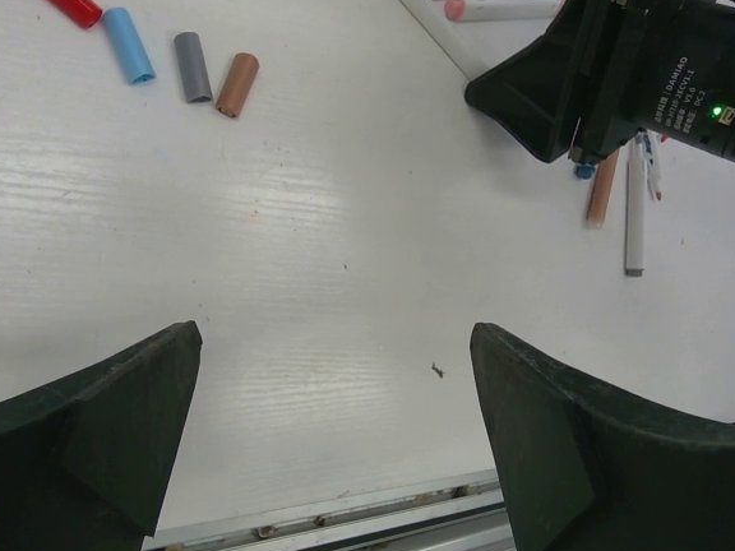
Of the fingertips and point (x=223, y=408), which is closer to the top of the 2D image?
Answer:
the fingertips
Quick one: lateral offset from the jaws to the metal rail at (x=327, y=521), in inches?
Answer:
0.4 in left
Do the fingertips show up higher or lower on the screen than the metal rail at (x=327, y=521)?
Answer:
higher
